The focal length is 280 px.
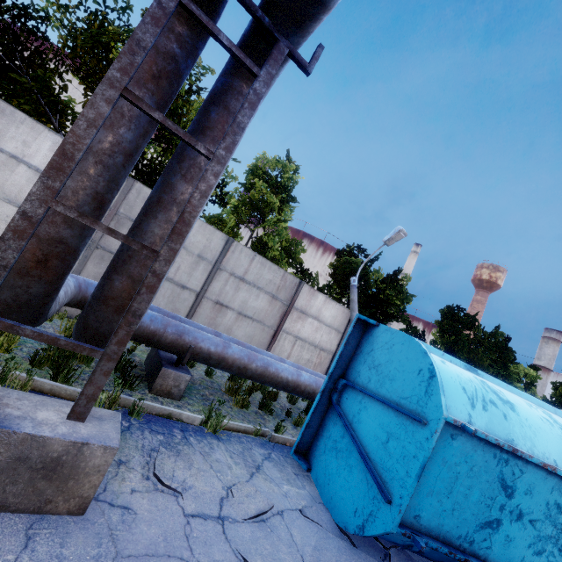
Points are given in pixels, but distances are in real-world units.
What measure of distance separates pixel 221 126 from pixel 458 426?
4331 mm

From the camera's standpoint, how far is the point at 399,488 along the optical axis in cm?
321

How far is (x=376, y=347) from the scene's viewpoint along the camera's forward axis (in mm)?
4691

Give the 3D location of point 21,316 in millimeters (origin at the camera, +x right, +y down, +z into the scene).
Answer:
(-2568, 352, 2781)

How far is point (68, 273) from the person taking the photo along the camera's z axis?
288 centimetres

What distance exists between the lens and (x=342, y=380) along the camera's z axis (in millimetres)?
5000

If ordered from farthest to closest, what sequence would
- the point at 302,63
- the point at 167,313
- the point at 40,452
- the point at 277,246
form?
the point at 277,246 > the point at 167,313 > the point at 302,63 > the point at 40,452

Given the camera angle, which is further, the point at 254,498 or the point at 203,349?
the point at 203,349

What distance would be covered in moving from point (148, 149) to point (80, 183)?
10800 mm

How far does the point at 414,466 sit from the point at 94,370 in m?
3.46

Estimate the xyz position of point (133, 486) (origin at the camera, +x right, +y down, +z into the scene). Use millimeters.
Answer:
(-1499, 2078, 2848)

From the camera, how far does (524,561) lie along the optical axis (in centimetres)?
326

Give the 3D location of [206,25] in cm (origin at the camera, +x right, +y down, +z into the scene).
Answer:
(-69, -236, 260)

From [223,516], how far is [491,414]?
334 centimetres

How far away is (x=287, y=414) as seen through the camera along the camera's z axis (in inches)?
291

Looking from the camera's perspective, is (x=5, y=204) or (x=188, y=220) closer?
(x=188, y=220)

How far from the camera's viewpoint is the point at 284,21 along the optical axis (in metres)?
2.79

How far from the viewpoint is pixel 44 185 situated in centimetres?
216

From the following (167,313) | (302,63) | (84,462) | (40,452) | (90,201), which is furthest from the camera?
(167,313)

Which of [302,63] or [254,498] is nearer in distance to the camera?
[302,63]

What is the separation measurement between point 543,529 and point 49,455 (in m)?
5.22

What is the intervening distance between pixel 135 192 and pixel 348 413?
6904 millimetres

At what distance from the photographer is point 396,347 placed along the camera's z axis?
4266mm
